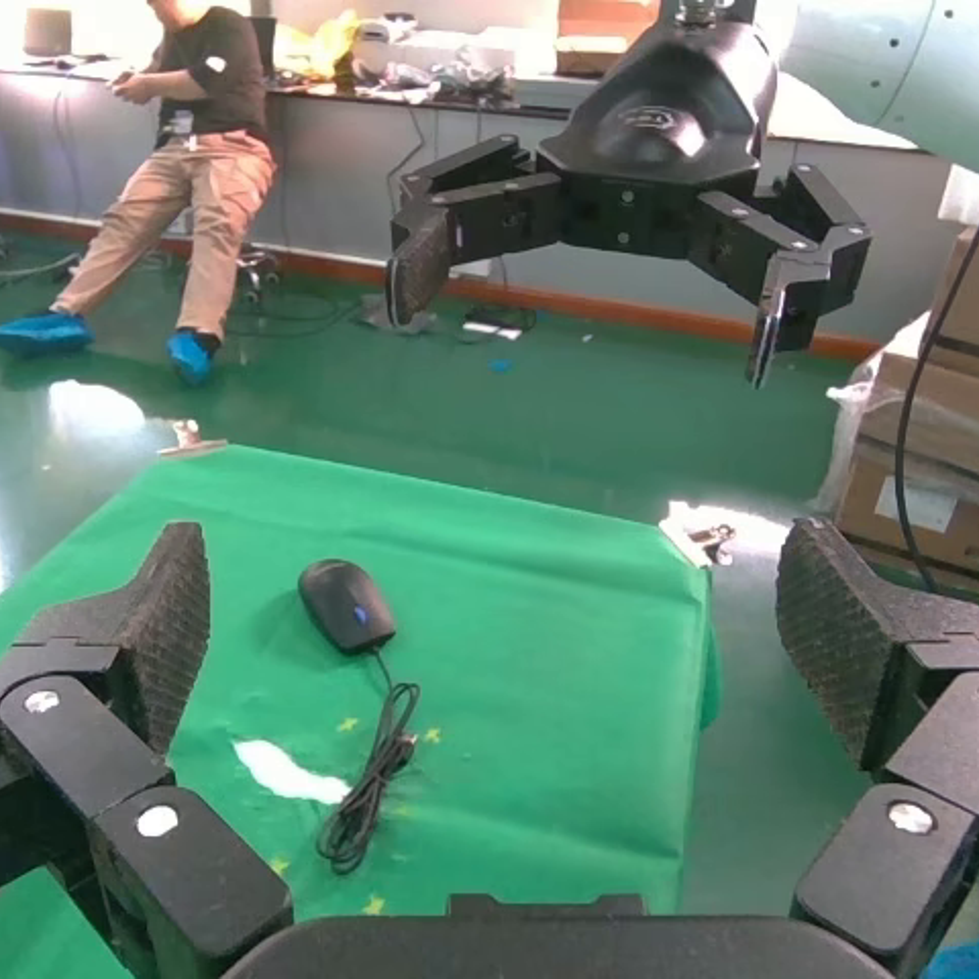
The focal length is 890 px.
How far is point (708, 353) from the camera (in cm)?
310.5
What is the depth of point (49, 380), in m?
2.716
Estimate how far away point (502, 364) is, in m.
2.956
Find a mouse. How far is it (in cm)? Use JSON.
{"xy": [339, 590], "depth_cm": 73.7}
